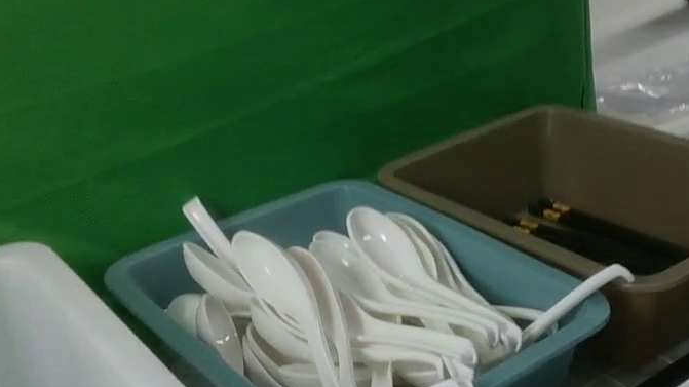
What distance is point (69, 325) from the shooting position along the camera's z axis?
527 mm

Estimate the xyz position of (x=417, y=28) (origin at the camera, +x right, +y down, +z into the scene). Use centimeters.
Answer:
(6.2, -14.0, 79.7)

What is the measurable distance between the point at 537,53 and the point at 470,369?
450 millimetres

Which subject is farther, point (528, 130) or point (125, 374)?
point (528, 130)

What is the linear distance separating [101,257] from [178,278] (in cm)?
5.5

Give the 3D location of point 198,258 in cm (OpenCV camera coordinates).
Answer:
(-10.4, 4.7, 68.2)

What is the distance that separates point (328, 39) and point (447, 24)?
0.411 ft

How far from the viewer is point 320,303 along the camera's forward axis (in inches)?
23.42

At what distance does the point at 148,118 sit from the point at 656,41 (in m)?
0.94

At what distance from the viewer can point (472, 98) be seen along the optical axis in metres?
0.86

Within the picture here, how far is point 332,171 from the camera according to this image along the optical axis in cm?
78.5

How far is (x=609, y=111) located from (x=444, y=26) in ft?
1.31

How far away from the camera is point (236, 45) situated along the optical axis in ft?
2.31

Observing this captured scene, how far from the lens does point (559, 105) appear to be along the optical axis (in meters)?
0.90

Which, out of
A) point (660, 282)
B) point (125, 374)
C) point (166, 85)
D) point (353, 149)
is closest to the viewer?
point (125, 374)

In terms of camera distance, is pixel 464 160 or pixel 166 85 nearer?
pixel 166 85

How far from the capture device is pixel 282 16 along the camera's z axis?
2.356ft

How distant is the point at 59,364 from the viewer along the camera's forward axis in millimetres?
564

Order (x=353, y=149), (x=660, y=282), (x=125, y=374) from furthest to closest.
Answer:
(x=353, y=149), (x=660, y=282), (x=125, y=374)

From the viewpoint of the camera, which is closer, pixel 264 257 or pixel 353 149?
pixel 264 257

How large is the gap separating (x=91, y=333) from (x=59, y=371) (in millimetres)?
84

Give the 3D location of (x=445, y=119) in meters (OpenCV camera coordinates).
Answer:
(0.092, -0.067, 0.846)

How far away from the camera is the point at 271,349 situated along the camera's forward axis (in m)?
0.61
